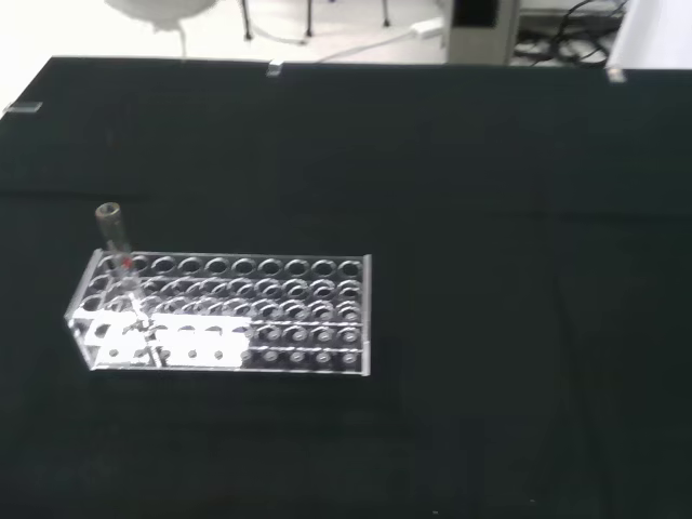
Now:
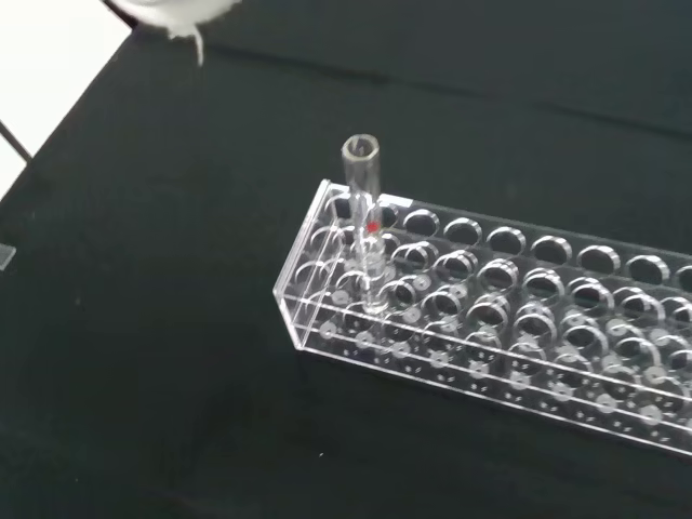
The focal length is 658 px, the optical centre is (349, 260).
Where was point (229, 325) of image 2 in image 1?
[39, 363]
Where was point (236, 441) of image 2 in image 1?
[50, 431]
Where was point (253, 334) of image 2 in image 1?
[58, 365]
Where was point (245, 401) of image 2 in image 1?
[55, 406]
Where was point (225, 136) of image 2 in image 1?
[25, 246]
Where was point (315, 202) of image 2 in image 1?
[92, 261]
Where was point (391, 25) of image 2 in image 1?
[148, 162]
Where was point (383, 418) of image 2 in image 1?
[156, 395]
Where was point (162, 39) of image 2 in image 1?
out of view
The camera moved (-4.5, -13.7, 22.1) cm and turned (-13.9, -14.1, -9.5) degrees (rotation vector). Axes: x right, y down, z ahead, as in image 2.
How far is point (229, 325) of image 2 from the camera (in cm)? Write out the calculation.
Match in image 1: (39, 363)
Lens distortion: small
Corrected for the turn = (39, 363) rotated by (13.9, 14.1, 9.5) degrees = (221, 165)
Parallax in y = 165 - 325 = -160 px
Pixels from centre = 165 - 260 = -95 px
Depth = (focal length * move down - pixels from centre * move ahead) / parallax = (658 * (-13.7) - (-95) * 22.1) / (-160) = (-9014.6 - (-2099.5)) / (-160) = -6915.1 / (-160) = 43.2 cm
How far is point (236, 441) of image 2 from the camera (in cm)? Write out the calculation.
Match in image 1: (50, 431)
Lens distortion: small
Corrected for the turn = (50, 431) rotated by (13.9, 14.1, 9.5) degrees = (225, 228)
Parallax in y = 228 - 441 = -213 px
Pixels from centre = 228 - 260 = -32 px
Depth = (focal length * move down - pixels from centre * move ahead) / parallax = (658 * (-13.7) - (-32) * 22.1) / (-213) = (-9014.6 - (-707.2)) / (-213) = -8307.4 / (-213) = 39.0 cm
